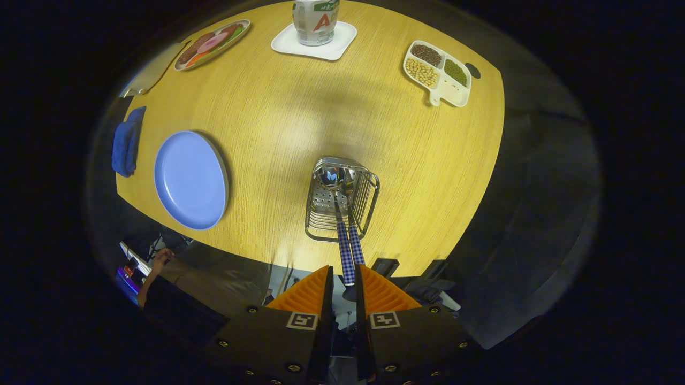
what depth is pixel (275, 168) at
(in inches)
Depth: 10.3 inches.
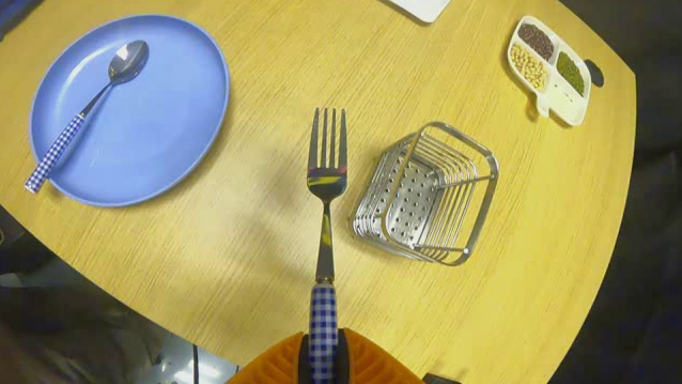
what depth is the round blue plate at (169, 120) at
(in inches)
Depth: 11.2 inches.
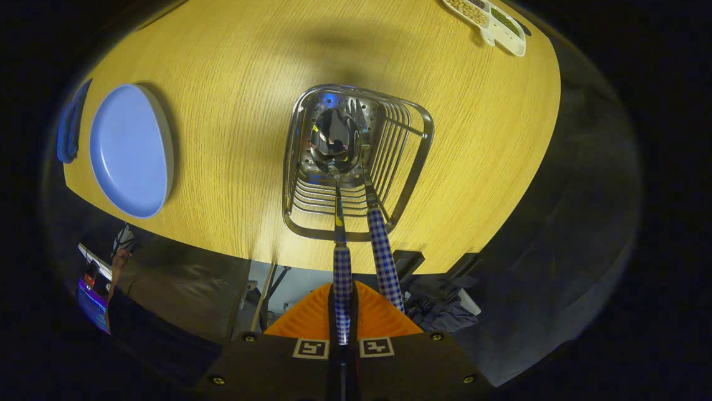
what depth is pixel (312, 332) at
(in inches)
Depth: 3.0 inches.
